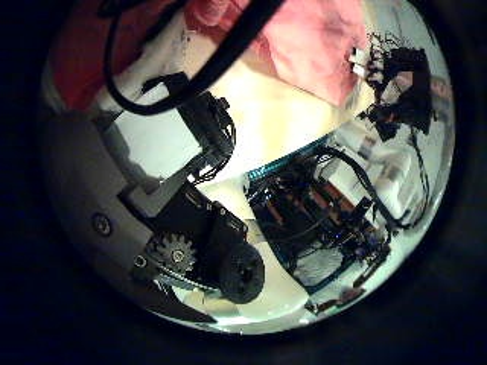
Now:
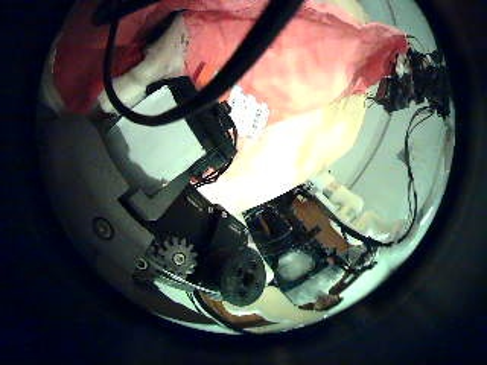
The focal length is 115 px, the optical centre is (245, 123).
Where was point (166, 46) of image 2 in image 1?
moved
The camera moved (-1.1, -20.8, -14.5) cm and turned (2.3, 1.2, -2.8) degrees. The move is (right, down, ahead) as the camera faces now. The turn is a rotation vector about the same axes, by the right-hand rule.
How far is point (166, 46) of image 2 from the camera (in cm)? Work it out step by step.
Match in image 1: it moved, so can't triangulate
Depth ≈ 10.2 cm
